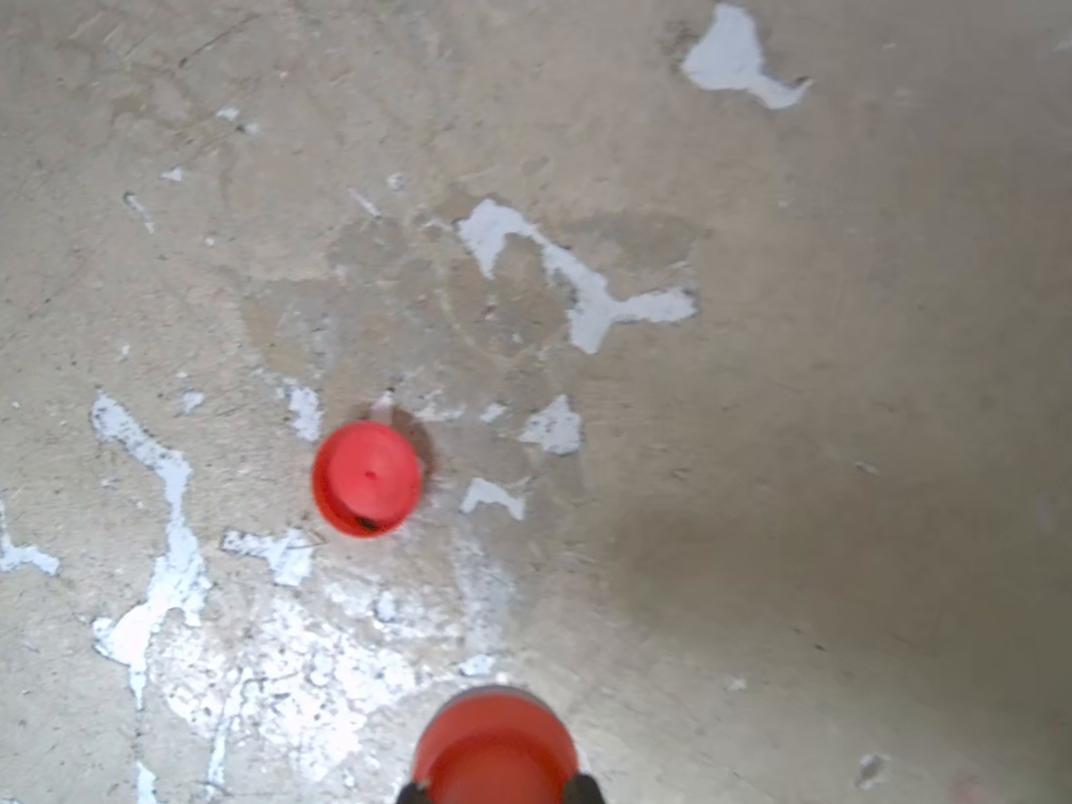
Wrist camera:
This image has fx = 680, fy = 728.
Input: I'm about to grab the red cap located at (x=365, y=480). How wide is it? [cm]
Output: 2.7
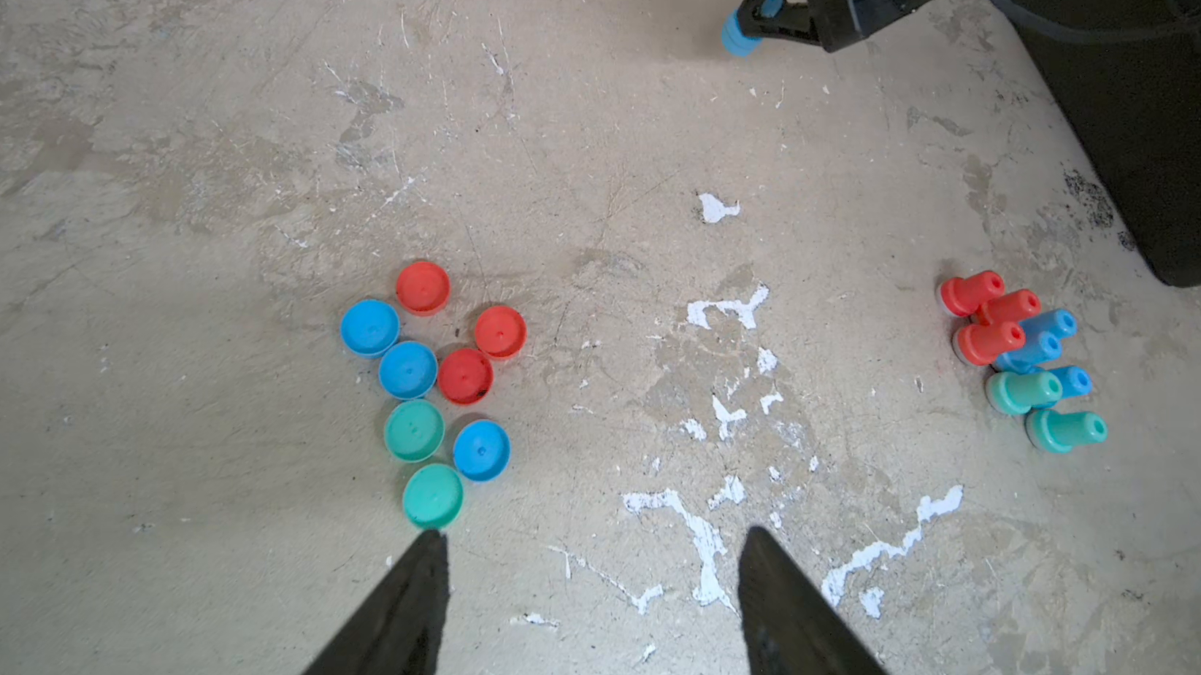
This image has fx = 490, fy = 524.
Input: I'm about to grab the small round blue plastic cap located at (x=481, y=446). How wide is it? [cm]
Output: 2.6
